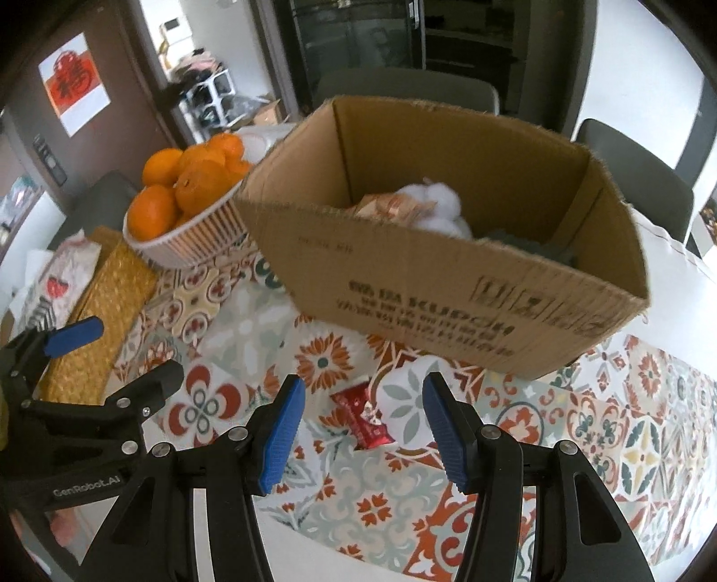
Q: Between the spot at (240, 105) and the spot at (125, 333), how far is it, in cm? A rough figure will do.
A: 154
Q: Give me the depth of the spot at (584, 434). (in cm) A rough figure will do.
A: 17
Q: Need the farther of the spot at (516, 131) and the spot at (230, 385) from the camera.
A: spot at (230, 385)
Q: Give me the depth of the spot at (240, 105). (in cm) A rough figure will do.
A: 115
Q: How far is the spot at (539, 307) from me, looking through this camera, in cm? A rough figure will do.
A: 12
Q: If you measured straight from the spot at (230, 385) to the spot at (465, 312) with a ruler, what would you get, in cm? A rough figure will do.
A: 22
